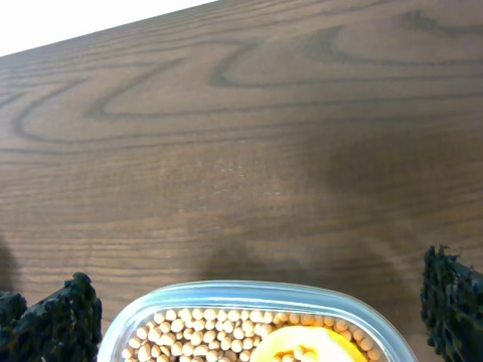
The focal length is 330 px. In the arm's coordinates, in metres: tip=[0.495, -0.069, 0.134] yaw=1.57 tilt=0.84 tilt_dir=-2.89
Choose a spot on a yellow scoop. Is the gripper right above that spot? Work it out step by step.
Yellow scoop: pixel (321, 341)
Spot straight below the gripper: (286, 303)
Error right in the picture ≈ 0.015 m
Error up in the picture ≈ -0.017 m
Picture right, in the arm's axes = (cos(yaw), sin(yaw)) = (cos(1.57), sin(1.57)) = (0.001, 1.000)
Picture up, in the arm's axes = (-sin(yaw), cos(yaw)) = (-1.000, 0.001)
Move = error right × picture right + error up × picture up = 0.015 × (0.001, 1.000) + (-0.017) × (-1.000, 0.001) = (0.017, 0.015) m
New position = tip + move = (0.495, -0.069) + (0.017, 0.015) = (0.512, -0.054) m
Distance to move = √(0.017² + 0.015²) = 0.023 m
Lined up (within 0.02 m)? 0.023 ≥ 0.02, so no
